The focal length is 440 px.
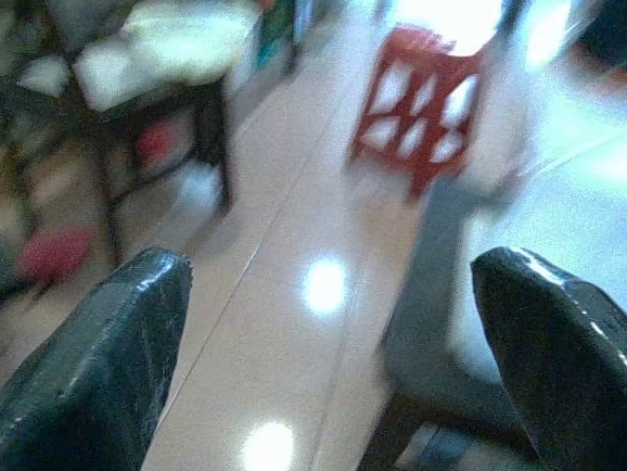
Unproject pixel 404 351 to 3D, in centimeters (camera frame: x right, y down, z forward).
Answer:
(9.7, 12.4, 47.2)

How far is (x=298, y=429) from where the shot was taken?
2.794ft

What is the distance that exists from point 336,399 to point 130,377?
893 millimetres

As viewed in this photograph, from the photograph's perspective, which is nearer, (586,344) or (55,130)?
(586,344)

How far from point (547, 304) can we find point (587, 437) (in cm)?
2.1

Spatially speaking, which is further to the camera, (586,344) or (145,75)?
(145,75)

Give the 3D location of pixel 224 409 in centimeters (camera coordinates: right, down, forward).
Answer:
(-17.9, 34.7, 86.7)

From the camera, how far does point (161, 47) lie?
997mm

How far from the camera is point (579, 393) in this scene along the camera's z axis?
2.70 inches

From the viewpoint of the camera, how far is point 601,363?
2.54 inches

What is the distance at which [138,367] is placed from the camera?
0.232ft

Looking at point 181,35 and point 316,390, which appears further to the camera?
point 181,35

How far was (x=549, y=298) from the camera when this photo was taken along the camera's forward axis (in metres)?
0.077

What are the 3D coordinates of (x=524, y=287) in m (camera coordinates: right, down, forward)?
(0.040, 0.010, 0.083)

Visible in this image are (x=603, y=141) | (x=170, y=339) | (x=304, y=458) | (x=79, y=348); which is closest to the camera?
(x=79, y=348)

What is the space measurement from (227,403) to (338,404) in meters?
0.226

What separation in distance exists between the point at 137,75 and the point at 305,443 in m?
0.849

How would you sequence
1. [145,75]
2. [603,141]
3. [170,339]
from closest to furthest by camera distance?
[170,339] → [603,141] → [145,75]

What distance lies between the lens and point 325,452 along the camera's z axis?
32.52 inches

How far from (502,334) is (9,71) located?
40.30 inches

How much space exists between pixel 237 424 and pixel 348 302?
407 mm

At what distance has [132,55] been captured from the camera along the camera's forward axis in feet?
3.154

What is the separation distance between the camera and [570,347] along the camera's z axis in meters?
0.071
